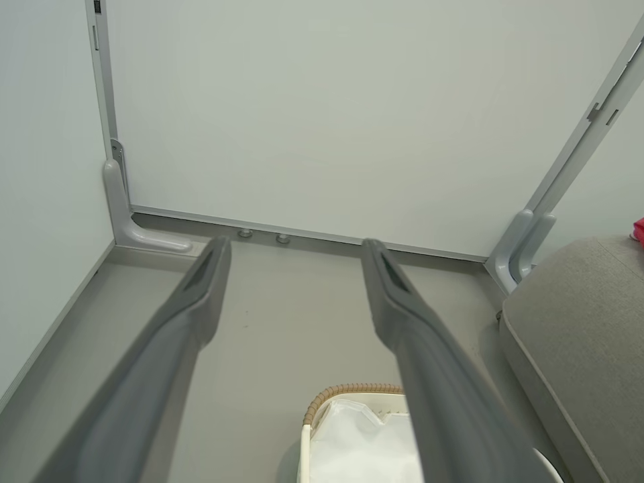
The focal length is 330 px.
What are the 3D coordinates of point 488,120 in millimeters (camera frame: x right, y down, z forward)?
(364, -267, 756)

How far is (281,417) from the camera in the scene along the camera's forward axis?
550 millimetres

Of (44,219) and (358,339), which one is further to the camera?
(358,339)

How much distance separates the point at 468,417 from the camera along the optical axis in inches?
2.48

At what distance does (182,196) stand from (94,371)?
0.45 meters

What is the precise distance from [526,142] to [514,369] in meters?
0.51

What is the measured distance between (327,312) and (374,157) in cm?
38.2

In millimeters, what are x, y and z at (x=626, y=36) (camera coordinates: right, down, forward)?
(608, -410, 678)

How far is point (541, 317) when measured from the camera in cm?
62.9

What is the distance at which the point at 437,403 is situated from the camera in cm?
6.8

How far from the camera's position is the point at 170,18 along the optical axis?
0.58 meters

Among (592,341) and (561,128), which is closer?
(592,341)

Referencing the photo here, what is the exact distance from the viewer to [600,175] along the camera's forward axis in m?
0.86

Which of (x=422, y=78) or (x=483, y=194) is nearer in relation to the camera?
(x=422, y=78)

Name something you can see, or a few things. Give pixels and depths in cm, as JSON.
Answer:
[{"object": "seat", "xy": [594, 349], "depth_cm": 52.6}]

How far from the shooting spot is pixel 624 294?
1.705 feet

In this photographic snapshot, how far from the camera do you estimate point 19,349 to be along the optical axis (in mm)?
397

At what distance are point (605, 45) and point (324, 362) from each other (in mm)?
857
